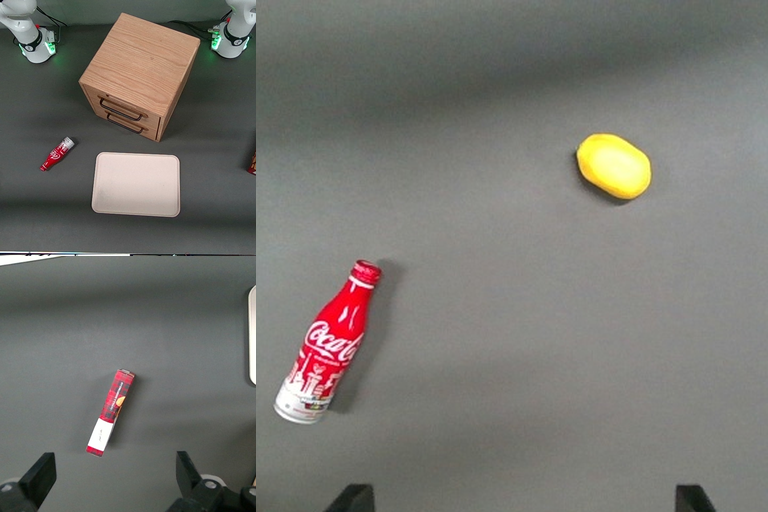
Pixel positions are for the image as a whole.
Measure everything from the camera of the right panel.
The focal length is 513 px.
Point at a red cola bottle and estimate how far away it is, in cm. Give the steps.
Location: (329, 341)
Edge pixels: (292, 422), (371, 263)
Span in pixels = sqrt((371 - 292)**2 + (422 - 263)**2) = 178 px
Physical span ~ 19.5 cm
Distance from the camera = focal length * physical span / span in pixels = 513 * 19.5 / 178 = 56.2 cm
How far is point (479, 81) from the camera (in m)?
0.534
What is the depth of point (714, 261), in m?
0.587
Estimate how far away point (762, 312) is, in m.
0.602
